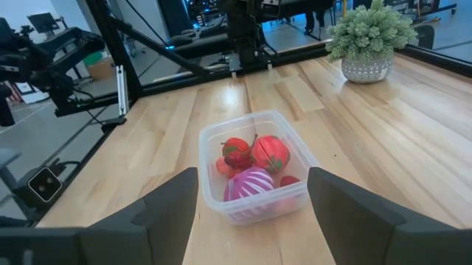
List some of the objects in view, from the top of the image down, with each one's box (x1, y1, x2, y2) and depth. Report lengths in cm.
potted green plant: [326, 0, 417, 83], 42.0 cm
computer monitor: [27, 13, 59, 33], 391.4 cm
clear plastic container: [199, 110, 319, 225], 22.3 cm
red toy tomato: [251, 135, 290, 174], 28.8 cm
red toy strawberry: [224, 151, 252, 169], 30.4 cm
purple striped toy onion: [223, 166, 274, 220], 24.4 cm
red toy strawberry: [280, 176, 300, 187], 27.3 cm

